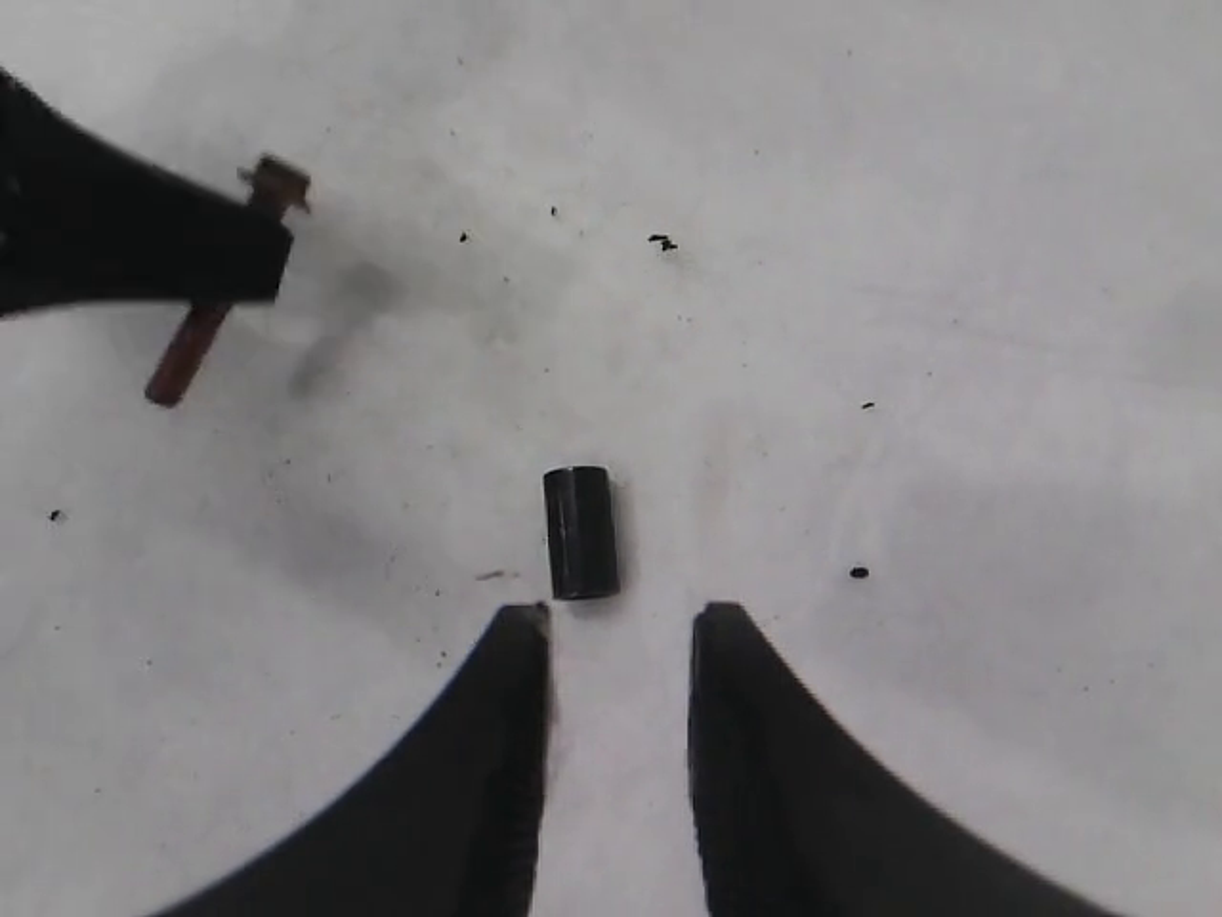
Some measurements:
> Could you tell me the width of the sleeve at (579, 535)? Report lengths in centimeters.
1.8 centimeters
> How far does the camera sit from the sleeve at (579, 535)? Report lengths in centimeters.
24.7 centimeters
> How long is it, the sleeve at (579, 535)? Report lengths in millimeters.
35 millimeters
